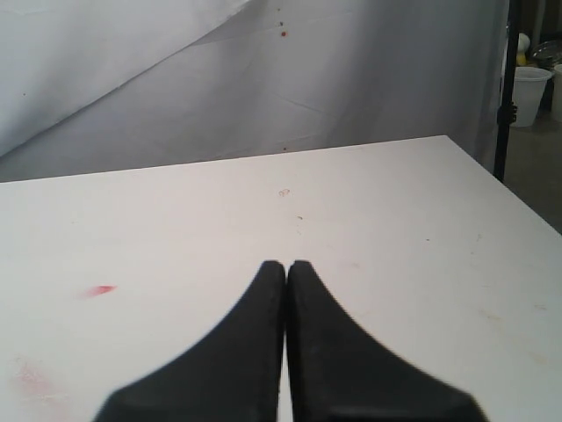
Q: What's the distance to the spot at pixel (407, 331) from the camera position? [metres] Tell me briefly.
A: About 0.373 m.
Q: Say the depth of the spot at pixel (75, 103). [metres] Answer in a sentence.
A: I'd estimate 0.925 m.
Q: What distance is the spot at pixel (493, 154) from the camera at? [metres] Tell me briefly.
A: Maybe 1.083 m.
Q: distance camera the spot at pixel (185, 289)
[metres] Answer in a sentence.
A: It's 0.439 m away.
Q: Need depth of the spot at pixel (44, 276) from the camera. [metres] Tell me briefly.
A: Estimated at 0.474 m.
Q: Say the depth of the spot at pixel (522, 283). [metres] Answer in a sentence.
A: It's about 0.415 m away.
